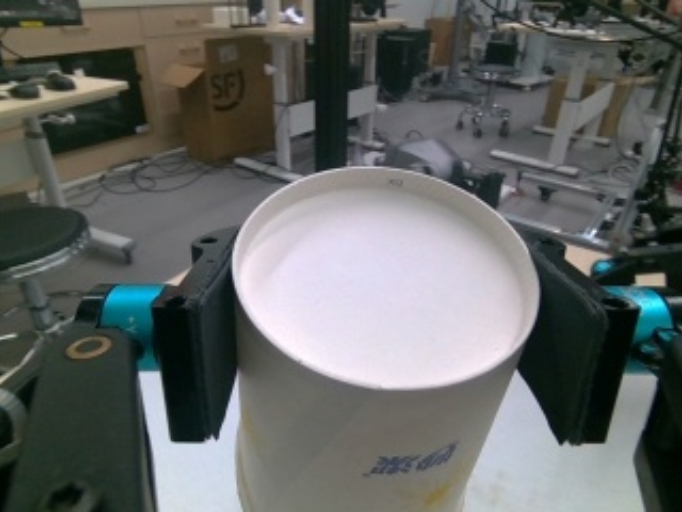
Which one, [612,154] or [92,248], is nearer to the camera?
[92,248]

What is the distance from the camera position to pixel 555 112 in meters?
3.25

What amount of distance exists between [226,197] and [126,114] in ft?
2.87

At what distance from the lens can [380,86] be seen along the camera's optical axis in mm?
4202

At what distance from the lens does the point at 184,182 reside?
8.005 feet

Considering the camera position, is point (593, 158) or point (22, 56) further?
point (593, 158)

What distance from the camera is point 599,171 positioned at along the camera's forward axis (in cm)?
265.3

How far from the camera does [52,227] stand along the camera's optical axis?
107.2 cm

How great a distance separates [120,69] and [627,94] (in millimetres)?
3126

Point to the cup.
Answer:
(380, 310)

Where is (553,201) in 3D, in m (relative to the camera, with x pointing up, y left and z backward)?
(0.268, -1.044, -2.299)

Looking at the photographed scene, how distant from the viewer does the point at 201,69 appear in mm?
2388

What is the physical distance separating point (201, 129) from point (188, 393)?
2.71 metres

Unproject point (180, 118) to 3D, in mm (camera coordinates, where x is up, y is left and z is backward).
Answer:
(858, 1005, -2858)

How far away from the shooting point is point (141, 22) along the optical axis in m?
2.48

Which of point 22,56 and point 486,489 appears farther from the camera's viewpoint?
point 22,56

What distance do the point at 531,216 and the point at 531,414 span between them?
6.394ft

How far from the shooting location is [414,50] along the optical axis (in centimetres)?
430.4
